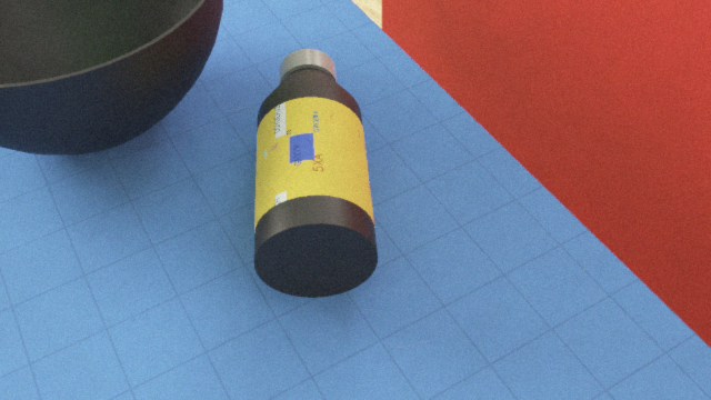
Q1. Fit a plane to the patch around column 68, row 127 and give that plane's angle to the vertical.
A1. ~20°

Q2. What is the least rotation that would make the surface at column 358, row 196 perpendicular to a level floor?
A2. ~41°

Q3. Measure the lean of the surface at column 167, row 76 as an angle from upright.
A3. ~12°

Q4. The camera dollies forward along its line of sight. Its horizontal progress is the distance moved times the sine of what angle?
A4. ~41°

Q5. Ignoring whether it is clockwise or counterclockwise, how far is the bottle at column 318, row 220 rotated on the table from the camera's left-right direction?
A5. ~86°

